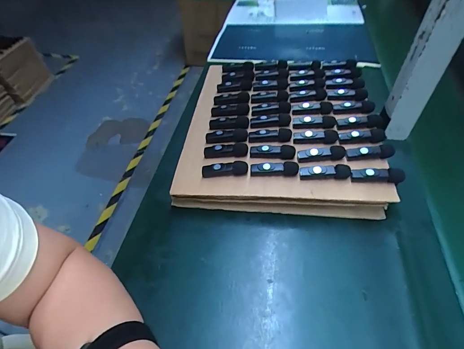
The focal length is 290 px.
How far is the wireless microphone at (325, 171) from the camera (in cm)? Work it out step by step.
Edge pixels: (299, 172), (351, 172)
True size across the line of sight ≈ 6.9 cm
Apparent size = 351 - 299 = 52 px
Distance from the camera = focal length * true size / apparent size = 290 * 6.9 / 52 = 38.5 cm
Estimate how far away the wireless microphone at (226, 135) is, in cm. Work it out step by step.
Edge pixels: (205, 137), (247, 135)
True size across the line of sight ≈ 6.6 cm
Apparent size = sqrt((247 - 205)^2 + (137 - 135)^2) = 42 px
Distance from the camera = focal length * true size / apparent size = 290 * 6.6 / 42 = 45.6 cm
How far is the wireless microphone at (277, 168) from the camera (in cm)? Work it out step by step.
Edge pixels: (250, 169), (298, 169)
True size across the line of sight ≈ 6.6 cm
Apparent size = 298 - 250 = 48 px
Distance from the camera = focal length * true size / apparent size = 290 * 6.6 / 48 = 39.9 cm
